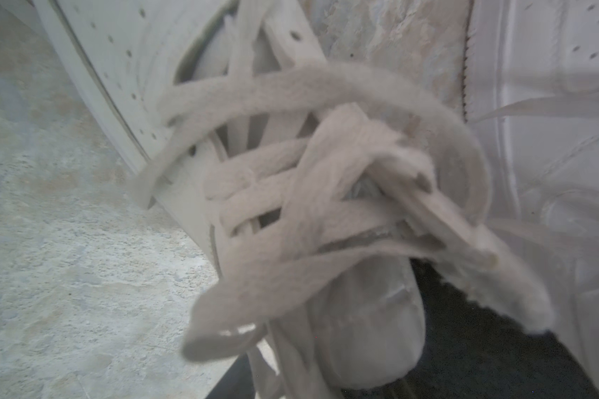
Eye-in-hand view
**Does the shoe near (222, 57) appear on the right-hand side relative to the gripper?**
No

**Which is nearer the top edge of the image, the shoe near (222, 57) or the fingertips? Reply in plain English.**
The shoe near (222, 57) is closer to the top edge than the fingertips.

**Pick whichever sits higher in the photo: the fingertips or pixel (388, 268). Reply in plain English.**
In the photo, pixel (388, 268) appears higher than the fingertips.

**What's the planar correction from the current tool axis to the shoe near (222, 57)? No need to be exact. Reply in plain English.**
The alignment correction needed for the shoe near (222, 57) in the gripper frame is 3 centimeters to the left and 10 centimeters up.

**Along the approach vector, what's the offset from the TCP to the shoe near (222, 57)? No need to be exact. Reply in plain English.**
The remaining forward travel before the fingers are even with the shoe near (222, 57) is 2 centimeters.

